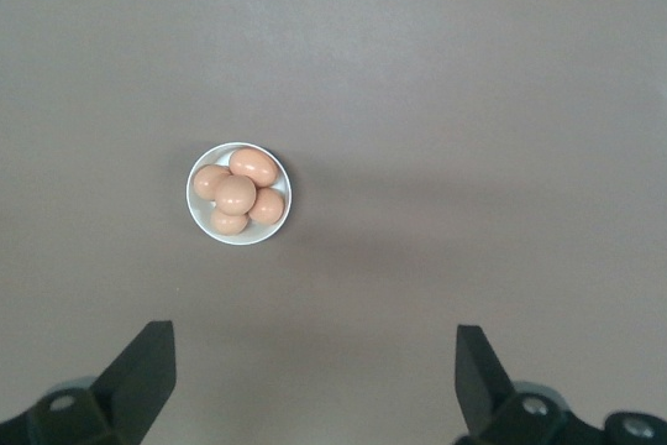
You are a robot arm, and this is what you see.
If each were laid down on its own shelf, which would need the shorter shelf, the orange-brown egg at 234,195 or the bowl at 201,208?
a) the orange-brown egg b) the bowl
a
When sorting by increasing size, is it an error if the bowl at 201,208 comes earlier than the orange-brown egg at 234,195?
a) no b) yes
b
